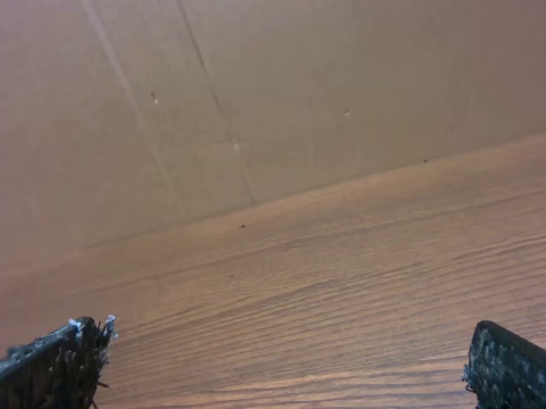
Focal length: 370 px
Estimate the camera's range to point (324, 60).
approximately 55.2 cm
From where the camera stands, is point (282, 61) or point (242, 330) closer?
point (242, 330)
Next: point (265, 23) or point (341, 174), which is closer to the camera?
point (265, 23)
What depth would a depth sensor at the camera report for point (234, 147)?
approximately 63.1 cm
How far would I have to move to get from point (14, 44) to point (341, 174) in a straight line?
approximately 57.1 cm
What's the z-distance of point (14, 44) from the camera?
approximately 60.9 cm
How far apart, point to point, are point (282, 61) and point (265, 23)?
approximately 5.9 cm
